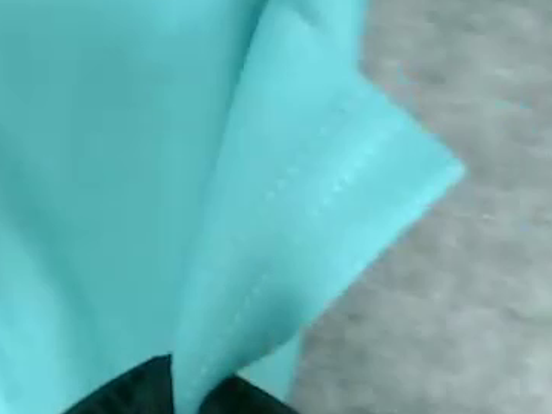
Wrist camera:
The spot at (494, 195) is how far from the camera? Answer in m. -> 0.16 metres.
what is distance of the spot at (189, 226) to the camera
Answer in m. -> 0.15 metres.
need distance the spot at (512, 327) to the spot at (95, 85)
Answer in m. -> 0.11 metres.
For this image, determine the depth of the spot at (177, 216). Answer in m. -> 0.15 metres.
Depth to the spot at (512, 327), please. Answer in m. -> 0.16 metres.
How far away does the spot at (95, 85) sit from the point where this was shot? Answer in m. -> 0.14 metres.
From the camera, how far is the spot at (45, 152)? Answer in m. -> 0.15 metres.
